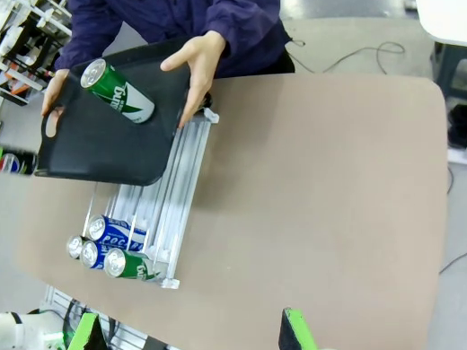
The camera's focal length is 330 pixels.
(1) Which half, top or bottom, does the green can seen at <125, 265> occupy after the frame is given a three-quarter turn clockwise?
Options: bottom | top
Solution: bottom
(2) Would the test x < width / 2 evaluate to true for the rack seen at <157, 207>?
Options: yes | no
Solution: yes
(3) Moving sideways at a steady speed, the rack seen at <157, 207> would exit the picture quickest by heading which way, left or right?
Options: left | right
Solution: left
